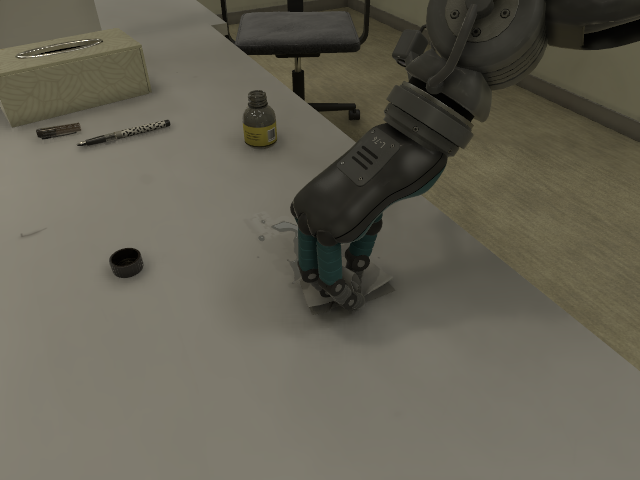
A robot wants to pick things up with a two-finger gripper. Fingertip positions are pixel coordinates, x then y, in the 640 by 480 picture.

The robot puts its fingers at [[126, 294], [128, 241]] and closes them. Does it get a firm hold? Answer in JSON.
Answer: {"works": true}

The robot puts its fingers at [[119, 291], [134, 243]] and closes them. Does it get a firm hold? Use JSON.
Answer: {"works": true}

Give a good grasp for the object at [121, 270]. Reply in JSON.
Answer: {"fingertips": [[99, 274], [155, 258]]}

